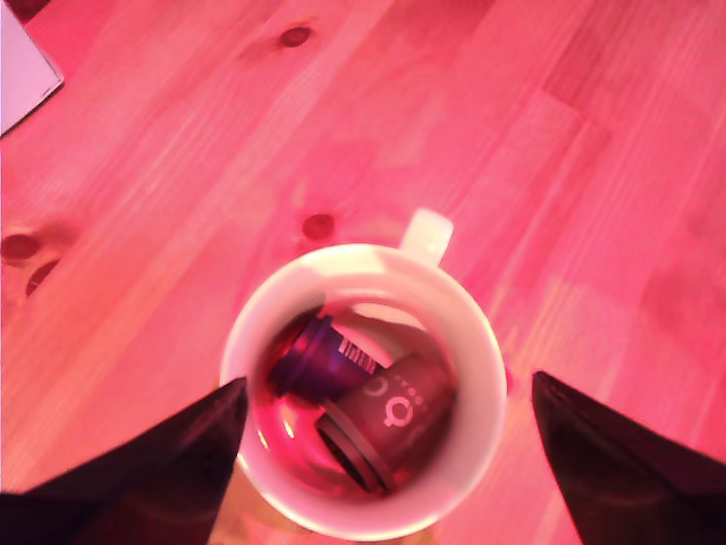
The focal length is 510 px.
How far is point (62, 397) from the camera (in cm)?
20.8
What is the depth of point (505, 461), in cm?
22.0
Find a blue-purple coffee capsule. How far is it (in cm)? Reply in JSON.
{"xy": [319, 366], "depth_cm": 17.7}
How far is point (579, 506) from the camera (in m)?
0.103
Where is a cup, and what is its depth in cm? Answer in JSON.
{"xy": [402, 278], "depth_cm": 15.7}
